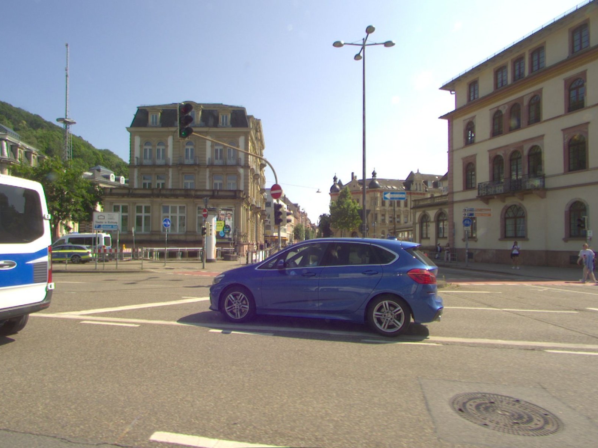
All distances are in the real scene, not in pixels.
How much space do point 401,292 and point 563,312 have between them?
17.6 feet

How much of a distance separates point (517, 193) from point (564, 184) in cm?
282

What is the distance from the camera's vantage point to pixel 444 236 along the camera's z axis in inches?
1453

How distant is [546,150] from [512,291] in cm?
1840

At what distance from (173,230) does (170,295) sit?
30.8m

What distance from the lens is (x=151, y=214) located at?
39132 mm

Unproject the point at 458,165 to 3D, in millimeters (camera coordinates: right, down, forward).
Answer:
(14303, -5057, 34075)

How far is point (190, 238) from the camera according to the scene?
128ft

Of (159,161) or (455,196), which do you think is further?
(159,161)

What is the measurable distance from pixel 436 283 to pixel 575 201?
2441 centimetres

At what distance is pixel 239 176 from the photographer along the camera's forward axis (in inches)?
1807

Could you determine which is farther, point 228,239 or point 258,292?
point 228,239

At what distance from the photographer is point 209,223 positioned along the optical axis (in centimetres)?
2375

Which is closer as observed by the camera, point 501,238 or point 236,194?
point 501,238

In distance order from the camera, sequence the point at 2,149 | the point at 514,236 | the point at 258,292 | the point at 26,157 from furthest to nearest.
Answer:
the point at 26,157 > the point at 2,149 > the point at 514,236 > the point at 258,292

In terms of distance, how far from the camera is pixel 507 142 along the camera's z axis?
29331mm

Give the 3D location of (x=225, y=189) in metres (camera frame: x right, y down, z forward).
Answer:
(-8.24, -3.65, 40.26)

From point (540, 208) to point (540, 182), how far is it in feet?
5.79

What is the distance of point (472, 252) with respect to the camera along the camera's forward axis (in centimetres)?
3223

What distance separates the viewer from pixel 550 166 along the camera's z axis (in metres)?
26.1

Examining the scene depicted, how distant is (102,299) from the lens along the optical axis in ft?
29.9

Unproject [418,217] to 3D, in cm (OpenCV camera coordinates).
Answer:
(1270, -69, 4006)

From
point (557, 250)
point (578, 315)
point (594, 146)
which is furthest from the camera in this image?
point (557, 250)
